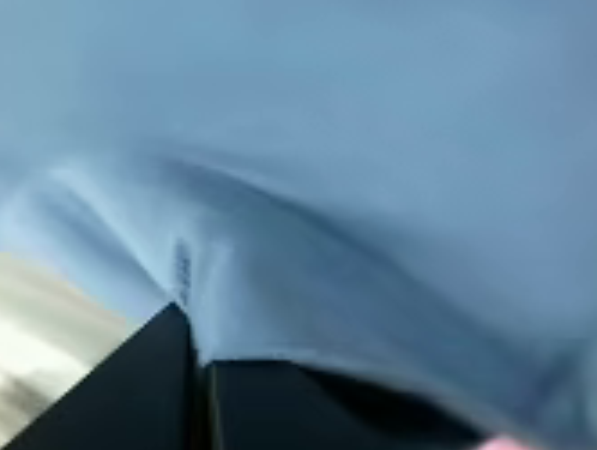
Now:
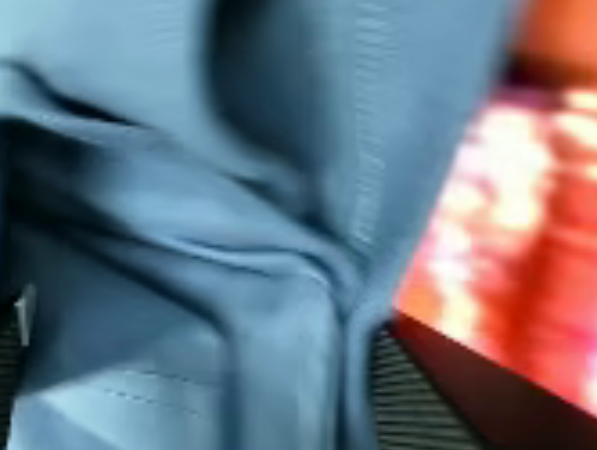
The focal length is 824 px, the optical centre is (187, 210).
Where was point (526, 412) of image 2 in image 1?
on the gripper
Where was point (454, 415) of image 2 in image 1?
on the gripper
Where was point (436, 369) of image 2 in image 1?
on the gripper
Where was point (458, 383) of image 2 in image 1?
on the gripper
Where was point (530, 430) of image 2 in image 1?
on the gripper
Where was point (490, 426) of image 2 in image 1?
on the gripper
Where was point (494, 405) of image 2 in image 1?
on the gripper
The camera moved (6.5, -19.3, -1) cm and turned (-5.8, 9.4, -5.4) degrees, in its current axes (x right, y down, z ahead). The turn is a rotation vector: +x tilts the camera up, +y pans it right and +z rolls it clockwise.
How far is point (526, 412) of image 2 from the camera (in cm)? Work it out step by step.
Same point in image 1: it moves with the camera, so can't triangulate
Depth ~ 14.0 cm
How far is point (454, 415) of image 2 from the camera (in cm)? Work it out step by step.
Same point in image 1: it moves with the camera, so can't triangulate
Depth ~ 14.4 cm
